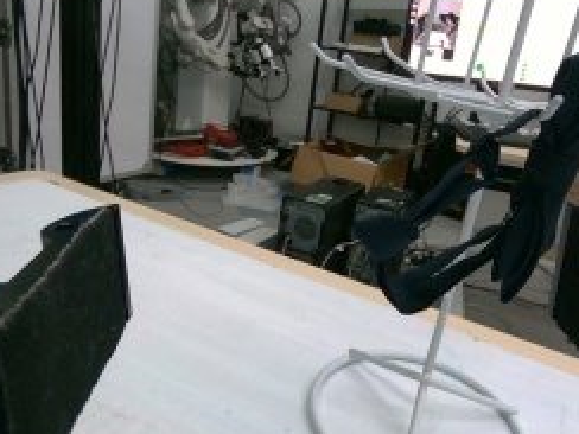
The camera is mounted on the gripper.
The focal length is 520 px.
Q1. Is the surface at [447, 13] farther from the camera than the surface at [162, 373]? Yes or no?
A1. Yes.

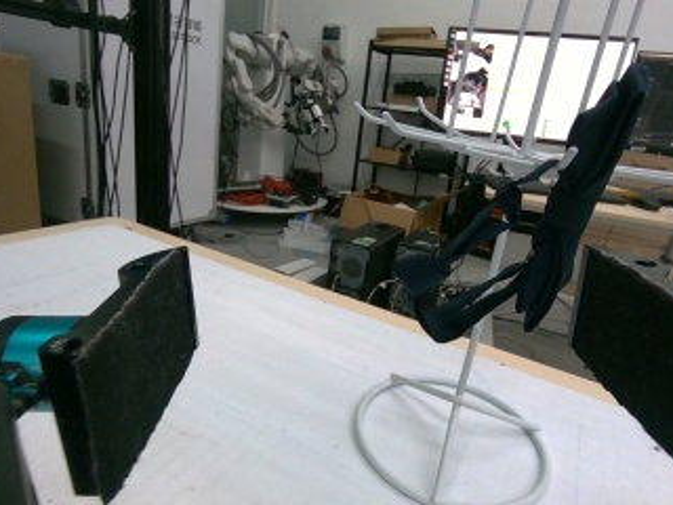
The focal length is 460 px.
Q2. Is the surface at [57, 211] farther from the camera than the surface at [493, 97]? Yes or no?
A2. Yes.

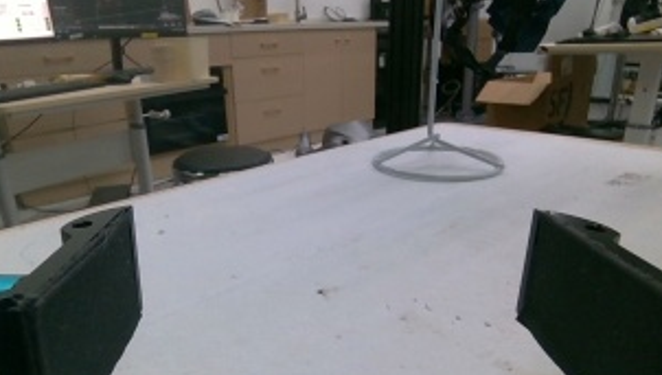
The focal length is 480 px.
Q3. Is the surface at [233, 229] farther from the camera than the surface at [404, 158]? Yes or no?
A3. No.

